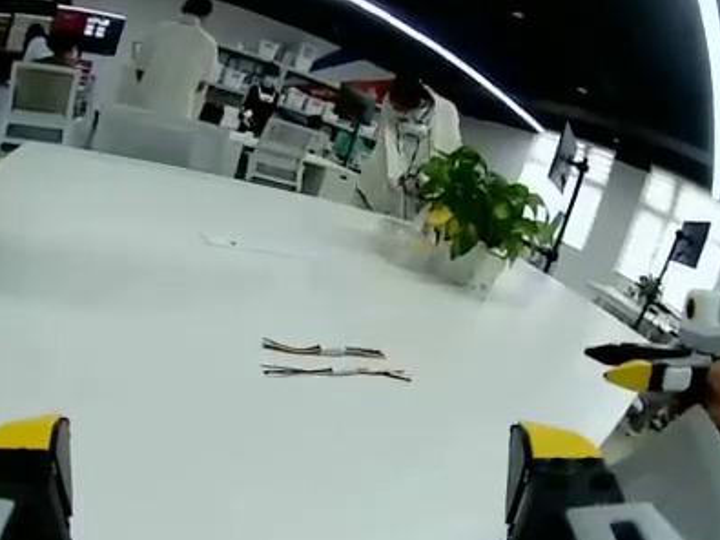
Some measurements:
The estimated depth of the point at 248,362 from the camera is 0.364 m.
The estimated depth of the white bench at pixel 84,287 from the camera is 0.343 m.
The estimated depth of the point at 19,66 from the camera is 1.274 m.
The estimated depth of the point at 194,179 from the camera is 0.977 m.
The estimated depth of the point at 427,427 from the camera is 0.374 m.
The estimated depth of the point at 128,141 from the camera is 0.984 m.
